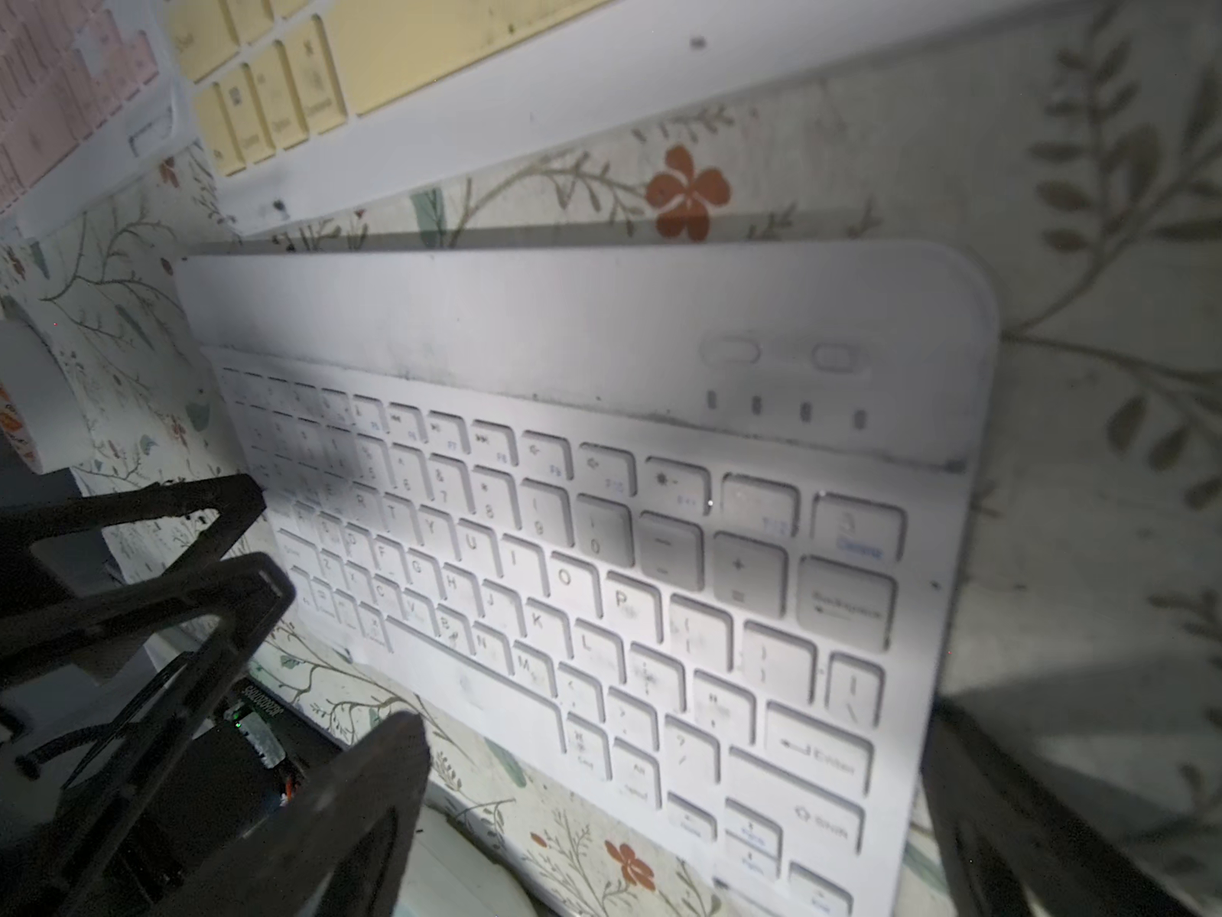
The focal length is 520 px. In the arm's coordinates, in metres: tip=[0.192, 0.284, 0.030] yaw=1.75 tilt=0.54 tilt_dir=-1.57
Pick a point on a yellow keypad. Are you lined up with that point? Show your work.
Yellow keypad: pixel (219, 144)
Where the gripper would land: (731, 667)
Gap right in the picture ≈ -0.155 m
Gap up in the picture ≈ 0.102 m
Picture right, in the arm's axes = (cos(yaw), sin(yaw)) = (cos(1.75), sin(1.75)) = (-0.178, 0.984)
Picture up, in the arm's axes = (-sin(yaw), cos(yaw)) = (-0.984, -0.178)
Move = gap right × picture right + gap up × picture up = -0.155 × (-0.178, 0.984) + 0.102 × (-0.984, -0.178) = (-0.073, -0.171) m
Target = tip + move = (0.192, 0.284) + (-0.073, -0.171) = (0.119, 0.113) m
Distance to move = √((-0.073)² + (-0.171)²) = 0.186 m
Lined up (within 0.02 m)? 0.186 ≥ 0.02, so no
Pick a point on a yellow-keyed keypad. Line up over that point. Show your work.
Yellow-keyed keypad: pixel (270, 67)
Where the gripper would land: (731, 667)
Gap right in the picture ≈ -0.119 m
Gap up in the picture ≈ 0.115 m
Picture right, in the arm's axes = (cos(yaw), sin(yaw)) = (cos(1.75), sin(1.75)) = (-0.178, 0.984)
Picture up, in the arm's axes = (-sin(yaw), cos(yaw)) = (-0.984, -0.178)
Move = gap right × picture right + gap up × picture up = -0.119 × (-0.178, 0.984) + 0.115 × (-0.984, -0.178) = (-0.092, -0.138) m
Target = tip + move = (0.192, 0.284) + (-0.092, -0.138) = (0.100, 0.146) m
Distance to move = √((-0.092)² + (-0.138)²) = 0.166 m
Already lined up (within 0.02 m)? 0.166 ≥ 0.02, so no
